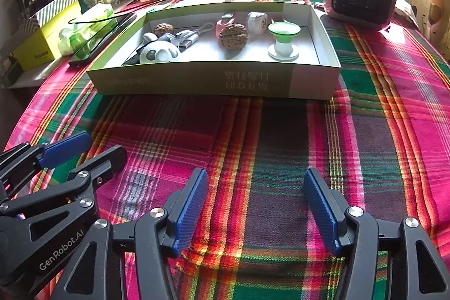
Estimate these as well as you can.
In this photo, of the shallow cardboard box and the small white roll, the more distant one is the small white roll.
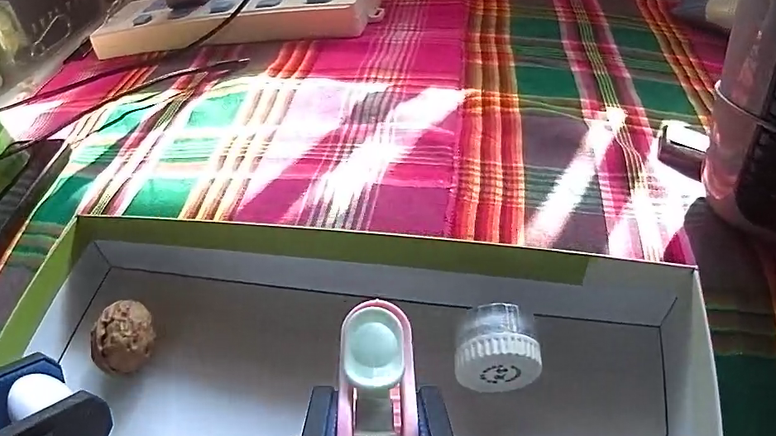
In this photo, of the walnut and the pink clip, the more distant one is the walnut.
